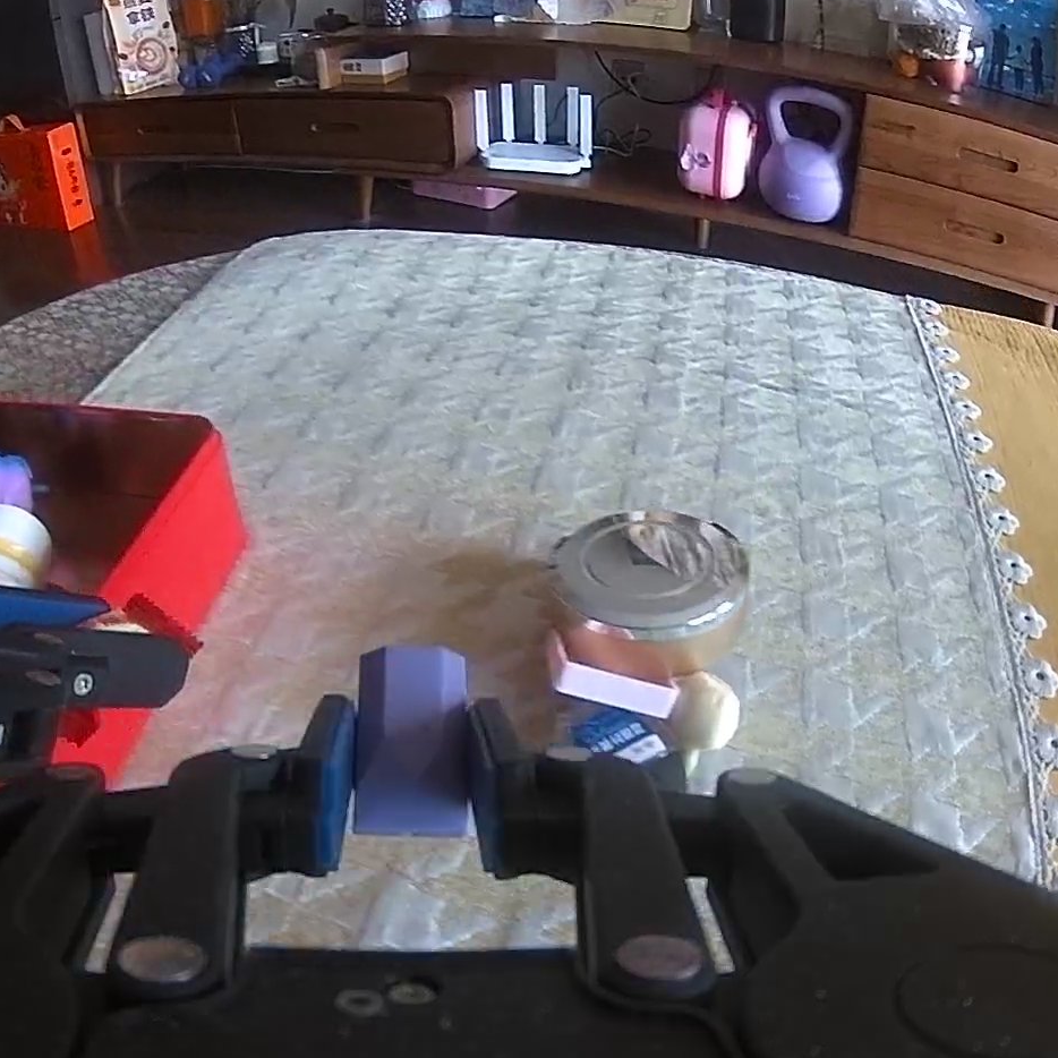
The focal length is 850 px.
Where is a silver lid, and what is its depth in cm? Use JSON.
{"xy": [655, 577], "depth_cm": 29.3}
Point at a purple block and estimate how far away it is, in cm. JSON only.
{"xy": [409, 689], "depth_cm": 14.0}
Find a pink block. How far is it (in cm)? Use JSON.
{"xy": [573, 679], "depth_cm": 27.2}
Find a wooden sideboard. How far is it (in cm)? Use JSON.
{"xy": [988, 188], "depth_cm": 120.8}
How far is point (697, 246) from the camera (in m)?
1.748
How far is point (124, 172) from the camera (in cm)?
230.8
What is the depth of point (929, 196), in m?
1.283
